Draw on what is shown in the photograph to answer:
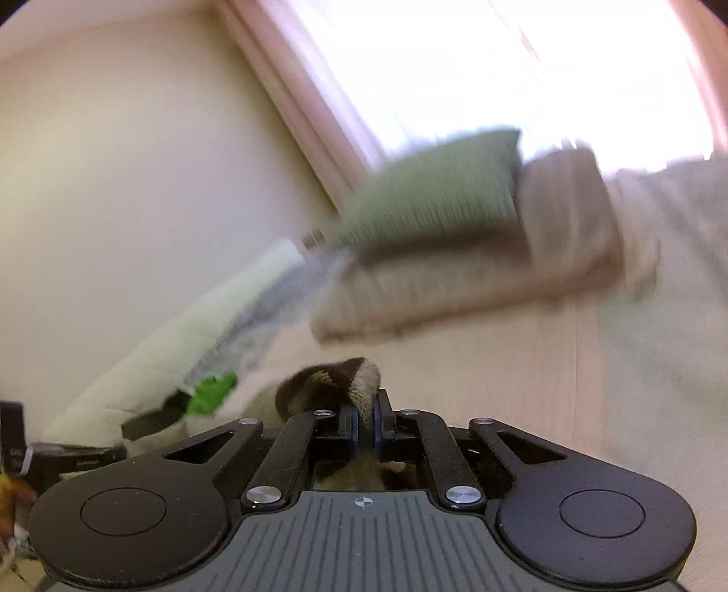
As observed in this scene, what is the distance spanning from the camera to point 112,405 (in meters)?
0.908

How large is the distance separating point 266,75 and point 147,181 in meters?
1.048

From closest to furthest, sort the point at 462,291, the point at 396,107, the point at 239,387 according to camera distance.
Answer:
the point at 462,291
the point at 239,387
the point at 396,107

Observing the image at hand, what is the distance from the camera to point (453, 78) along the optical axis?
1271mm

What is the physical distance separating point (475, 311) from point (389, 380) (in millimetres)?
189

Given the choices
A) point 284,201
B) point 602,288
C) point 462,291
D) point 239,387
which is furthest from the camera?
point 284,201

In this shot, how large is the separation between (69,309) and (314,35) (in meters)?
1.900

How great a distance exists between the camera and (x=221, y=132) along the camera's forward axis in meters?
1.630

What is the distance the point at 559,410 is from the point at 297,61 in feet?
6.999

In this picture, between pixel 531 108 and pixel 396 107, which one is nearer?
pixel 531 108

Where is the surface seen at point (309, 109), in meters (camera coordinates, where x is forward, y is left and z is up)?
(1.716, 0.268, 1.177)

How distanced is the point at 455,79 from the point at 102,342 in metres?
1.924

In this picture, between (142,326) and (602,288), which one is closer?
(602,288)

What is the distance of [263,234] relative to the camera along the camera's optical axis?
5.657 feet

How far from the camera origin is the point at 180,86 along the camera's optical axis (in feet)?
4.733

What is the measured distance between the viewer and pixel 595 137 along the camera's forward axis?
1.032 m

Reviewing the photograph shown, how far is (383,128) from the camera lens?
5.252 feet

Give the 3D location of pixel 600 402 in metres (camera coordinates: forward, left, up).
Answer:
(0.267, -0.249, -0.092)

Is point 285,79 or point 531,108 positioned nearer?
point 531,108

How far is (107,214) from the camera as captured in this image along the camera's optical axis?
1.156 metres

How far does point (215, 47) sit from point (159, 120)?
81.0 centimetres

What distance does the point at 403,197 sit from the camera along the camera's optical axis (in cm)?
59.0

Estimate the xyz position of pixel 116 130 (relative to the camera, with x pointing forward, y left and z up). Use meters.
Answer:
(1.179, 1.180, 0.895)
